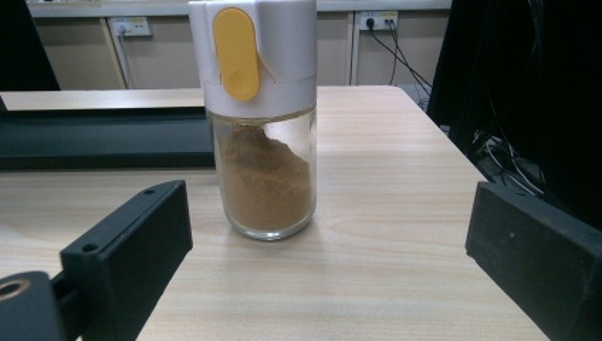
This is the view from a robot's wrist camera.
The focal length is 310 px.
closest between the spot at [418, 74] and the spot at [327, 260] = the spot at [327, 260]
the spot at [234, 301]/the spot at [54, 122] farther from lens = the spot at [54, 122]
measured depth of the spot at [80, 111] = 298 mm
